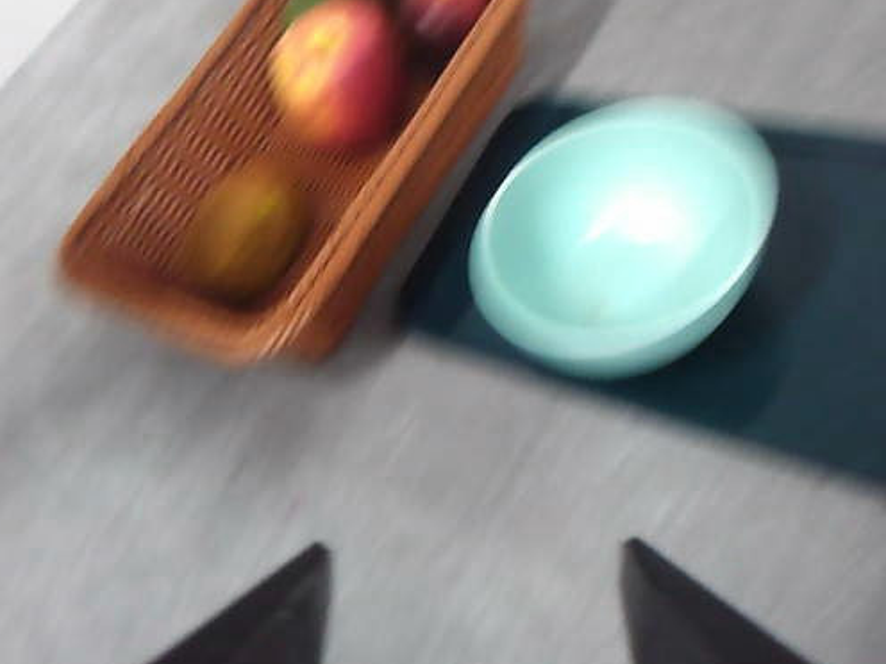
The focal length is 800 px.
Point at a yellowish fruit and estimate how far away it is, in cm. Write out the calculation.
Position in the image: (249, 229)
Edges: (203, 288), (287, 179)
Span in pixels = sqrt((287 - 203)^2 + (288 - 179)^2) = 138 px
Actual span: about 7.6 cm
Depth = focal length * actual span / span in pixels = 800 * 7.6 / 138 = 44.1 cm
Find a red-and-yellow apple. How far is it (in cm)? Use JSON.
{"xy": [338, 68], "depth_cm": 43.7}
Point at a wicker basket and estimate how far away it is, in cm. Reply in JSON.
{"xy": [225, 118], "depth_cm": 50.9}
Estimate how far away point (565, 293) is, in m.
0.38
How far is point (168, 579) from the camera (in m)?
0.40
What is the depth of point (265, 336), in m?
0.37
